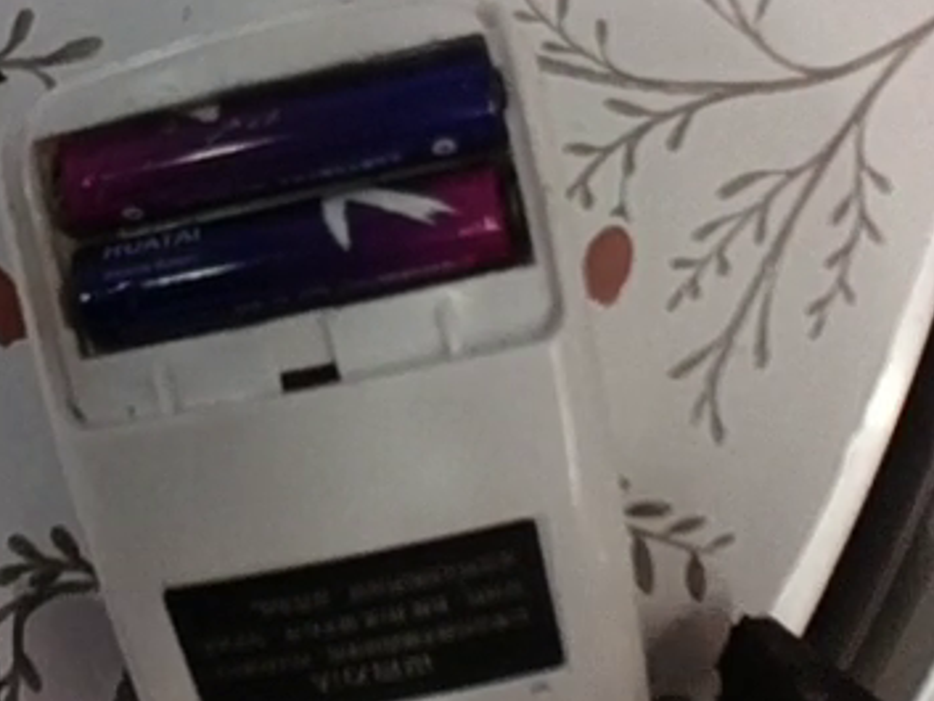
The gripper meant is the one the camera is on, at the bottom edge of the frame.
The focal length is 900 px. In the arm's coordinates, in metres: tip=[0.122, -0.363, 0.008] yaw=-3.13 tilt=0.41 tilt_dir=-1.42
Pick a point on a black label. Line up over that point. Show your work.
Black label: at (435, 615)
Spot straight below the gripper: (358, 675)
Gap right in the image ≈ 0.008 m
Gap up in the image ≈ 0.014 m
Image right, in the arm's axes = (cos(yaw), sin(yaw)) = (cos(-3.13), sin(-3.13)) = (-1.000, -0.012)
Image up, in the arm's axes = (-sin(yaw), cos(yaw)) = (0.012, -1.000)
Move = gap right × image right + gap up × image up = 0.008 × (-1.000, -0.012) + 0.014 × (0.012, -1.000) = (-0.008, -0.014) m
Goal = tip + move = (0.122, -0.363) + (-0.008, -0.014) = (0.114, -0.377) m
Length of the move = √((-0.008)² + (-0.014)²) = 0.016 m
Lined up before moving (within 0.02 m)? 0.016 < 0.02, so yes
